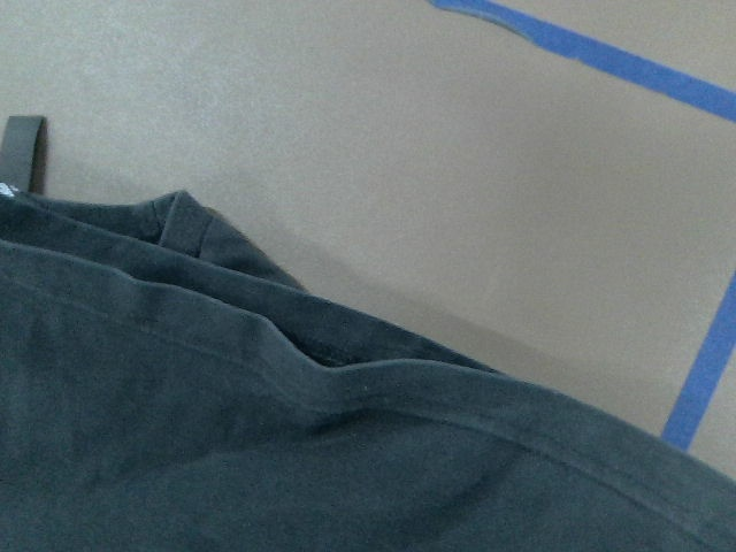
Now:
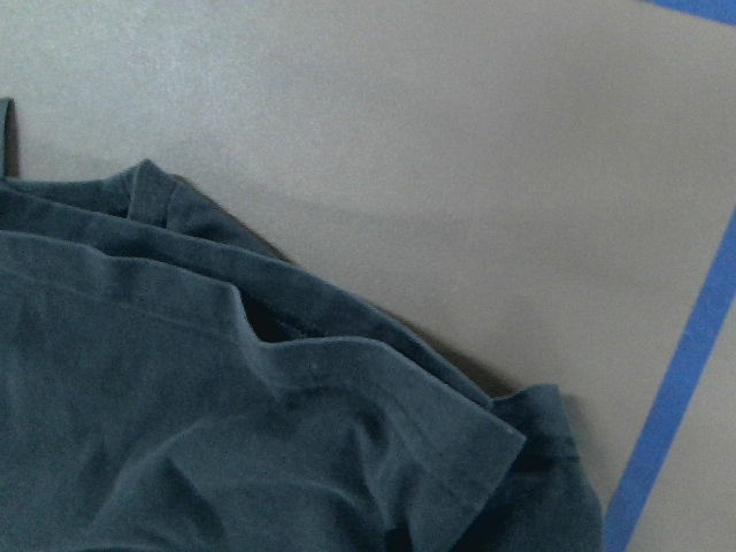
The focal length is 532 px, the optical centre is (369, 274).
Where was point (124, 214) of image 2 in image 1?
[155, 241]
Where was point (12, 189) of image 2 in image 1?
[37, 205]
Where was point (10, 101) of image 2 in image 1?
[43, 120]
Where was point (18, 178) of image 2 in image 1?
[44, 196]
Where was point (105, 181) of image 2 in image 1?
[135, 206]
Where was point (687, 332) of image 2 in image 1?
[683, 393]
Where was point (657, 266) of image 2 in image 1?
[659, 329]
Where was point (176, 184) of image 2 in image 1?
[212, 217]
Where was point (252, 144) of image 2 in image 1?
[286, 184]
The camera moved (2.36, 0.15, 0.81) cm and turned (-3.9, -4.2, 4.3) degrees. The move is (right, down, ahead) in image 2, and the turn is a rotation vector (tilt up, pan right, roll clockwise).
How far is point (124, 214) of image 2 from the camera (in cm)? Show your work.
Same point in image 1: (155, 241)
Lens distortion: small
With the camera's turn undone = (155, 241) rotated by (3.9, 4.2, -4.3) degrees = (195, 220)
Parallax in x = 195 - 124 = 71 px
Pixels from centre = 195 - 369 = -174 px
Depth = (focal length * move right - pixels from centre * move ahead) / parallax = (532 * 2.36 - (-174) * 0.81) / 71 = (1255.52 - (-140.94)) / 71 = 1396.46 / 71 = 19.7 cm
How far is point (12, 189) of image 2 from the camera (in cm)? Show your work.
Same point in image 1: (37, 205)
Lens distortion: small
With the camera's turn undone = (37, 205) rotated by (3.9, 4.2, -4.3) degrees = (81, 194)
Parallax in x = 81 - 12 = 69 px
Pixels from centre = 81 - 369 = -288 px
Depth = (focal length * move right - pixels from centre * move ahead) / parallax = (532 * 2.36 - (-288) * 0.81) / 69 = (1255.52 - (-233.28)) / 69 = 1488.8 / 69 = 21.6 cm
